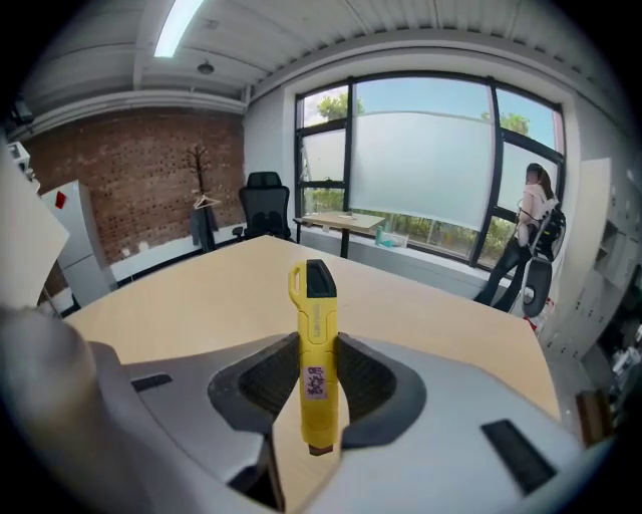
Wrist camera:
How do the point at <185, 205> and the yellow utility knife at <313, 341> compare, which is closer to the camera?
the yellow utility knife at <313, 341>
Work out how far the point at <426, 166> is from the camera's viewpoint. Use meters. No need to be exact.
about 1.36 m
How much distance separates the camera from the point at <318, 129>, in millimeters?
about 1816 mm
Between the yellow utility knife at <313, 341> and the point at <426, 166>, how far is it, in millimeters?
about 2108 mm
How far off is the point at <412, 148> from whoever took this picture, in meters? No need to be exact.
about 1.36 m
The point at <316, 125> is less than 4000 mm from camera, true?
yes
